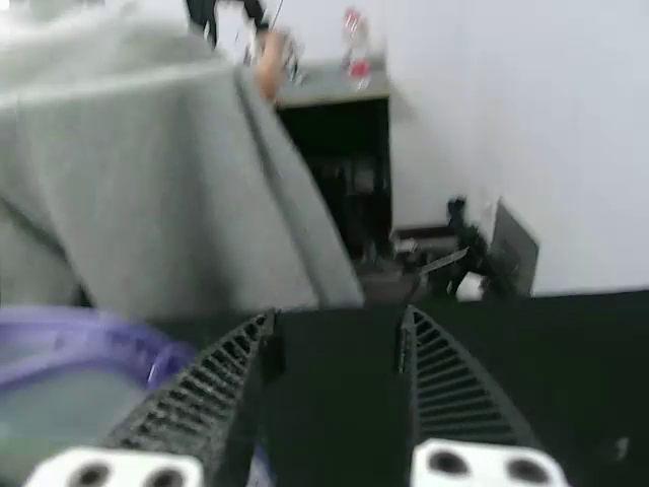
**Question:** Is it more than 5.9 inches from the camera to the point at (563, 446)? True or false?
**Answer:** true

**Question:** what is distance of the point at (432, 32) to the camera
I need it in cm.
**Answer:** 149.7 centimetres

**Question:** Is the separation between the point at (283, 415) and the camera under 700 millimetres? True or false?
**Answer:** true

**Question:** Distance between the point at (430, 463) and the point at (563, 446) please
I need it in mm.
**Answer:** 306 millimetres

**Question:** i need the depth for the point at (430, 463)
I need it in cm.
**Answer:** 7.6 centimetres

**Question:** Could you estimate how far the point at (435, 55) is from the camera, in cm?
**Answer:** 152.7 centimetres

